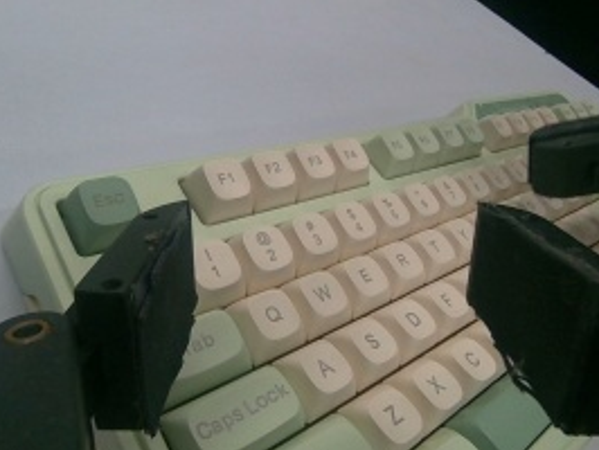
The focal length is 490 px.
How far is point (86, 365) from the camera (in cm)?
6.7
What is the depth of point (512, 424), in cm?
14.0
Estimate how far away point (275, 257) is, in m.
0.143
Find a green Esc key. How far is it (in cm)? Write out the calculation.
Position in the image: (100, 210)
Edges: (69, 228), (133, 196)
Span in pixels = sqrt((133 - 69)**2 + (228 - 196)**2) = 72 px
Real span ~ 1.9 cm
Distance from the camera = focal length * real span / span in pixels = 490 * 1.9 / 72 = 12.9 cm
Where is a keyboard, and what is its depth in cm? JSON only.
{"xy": [345, 397], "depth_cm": 12.7}
